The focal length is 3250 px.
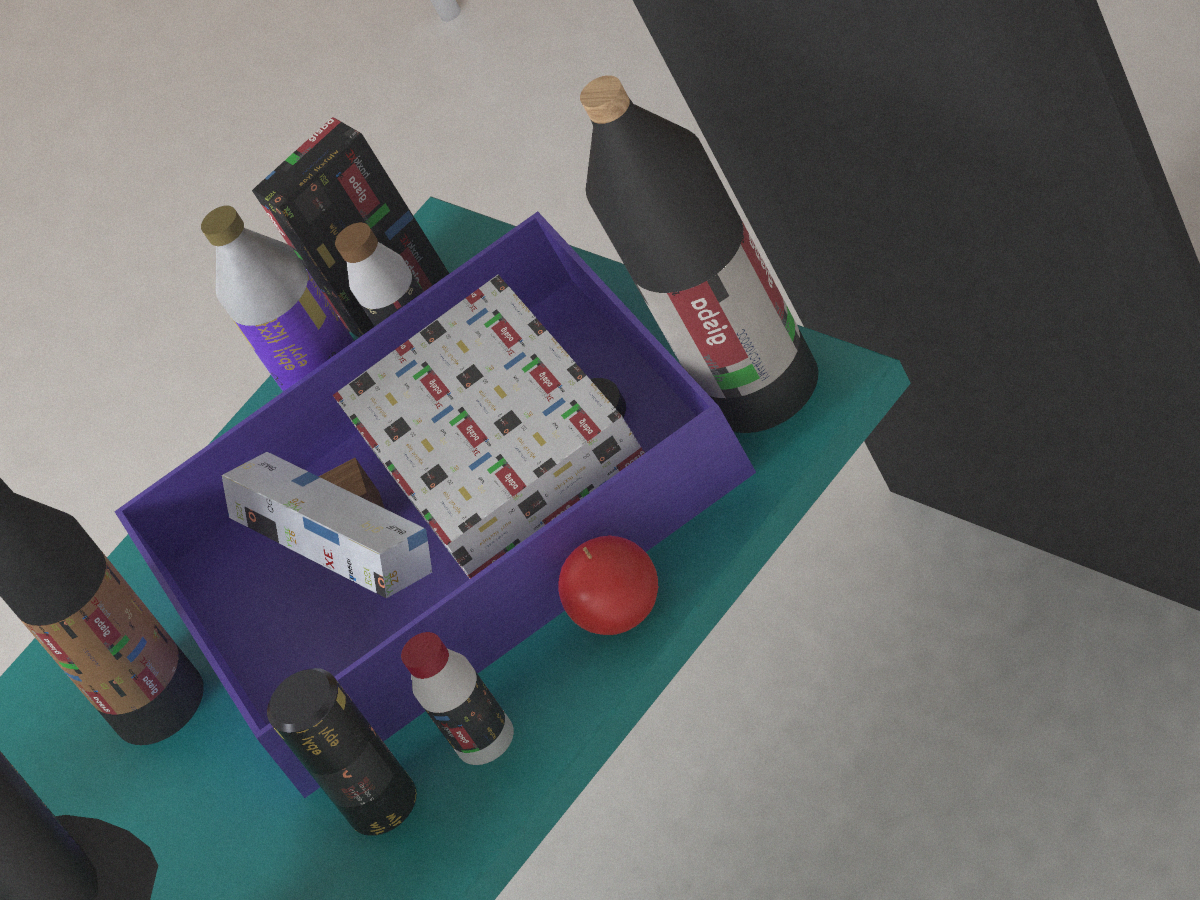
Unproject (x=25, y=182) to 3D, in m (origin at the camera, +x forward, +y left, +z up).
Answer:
(4.263, 0.754, 0.351)

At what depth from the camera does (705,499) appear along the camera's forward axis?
2343 millimetres

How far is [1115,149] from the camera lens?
2501mm

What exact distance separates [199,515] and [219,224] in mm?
233

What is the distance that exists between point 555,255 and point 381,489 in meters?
0.232

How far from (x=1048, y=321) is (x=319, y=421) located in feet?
2.177

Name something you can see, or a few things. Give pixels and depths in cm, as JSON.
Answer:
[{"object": "box", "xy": [327, 524], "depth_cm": 235.3}]

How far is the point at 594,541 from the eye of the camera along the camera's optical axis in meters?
2.282

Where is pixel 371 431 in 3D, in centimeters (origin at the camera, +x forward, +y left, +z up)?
(240.0, 16.9, 1.4)

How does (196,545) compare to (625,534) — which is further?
(196,545)

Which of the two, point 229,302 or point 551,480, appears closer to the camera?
point 551,480

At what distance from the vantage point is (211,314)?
3.924m

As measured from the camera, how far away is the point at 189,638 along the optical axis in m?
2.477

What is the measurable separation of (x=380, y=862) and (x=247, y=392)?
5.285 feet

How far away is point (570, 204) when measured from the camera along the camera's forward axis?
379.0 cm

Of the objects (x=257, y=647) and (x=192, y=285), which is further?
(x=192, y=285)

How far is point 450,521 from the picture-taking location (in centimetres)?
230.6

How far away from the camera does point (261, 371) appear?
12.521 feet
